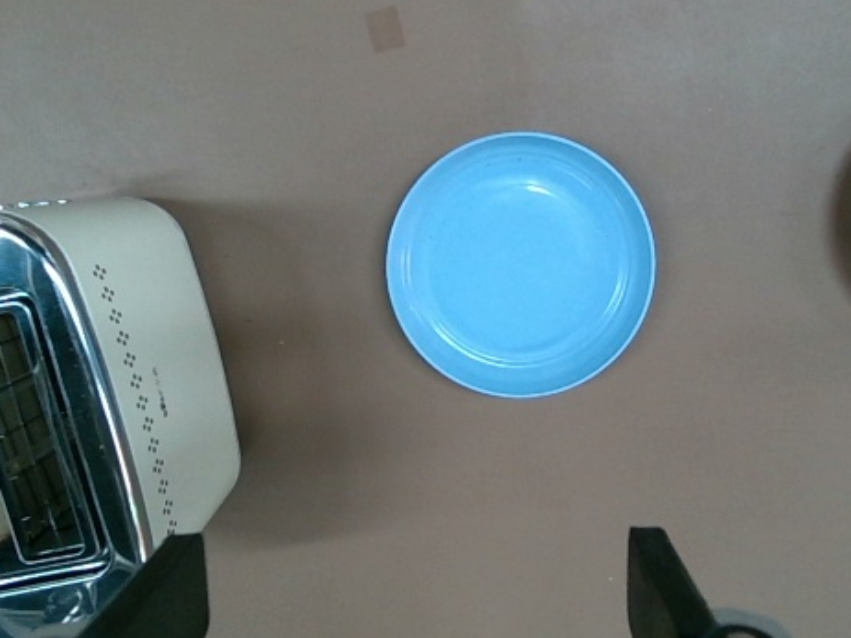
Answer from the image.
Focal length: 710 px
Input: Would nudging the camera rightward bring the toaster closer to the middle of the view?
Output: no
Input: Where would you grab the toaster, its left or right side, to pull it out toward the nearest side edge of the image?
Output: left
